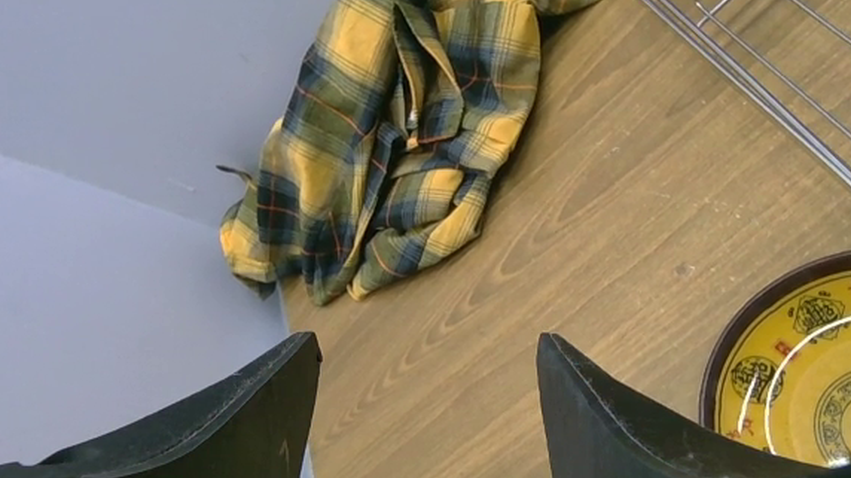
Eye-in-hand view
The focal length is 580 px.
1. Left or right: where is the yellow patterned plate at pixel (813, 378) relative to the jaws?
right
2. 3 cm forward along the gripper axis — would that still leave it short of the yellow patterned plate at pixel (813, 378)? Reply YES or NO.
YES
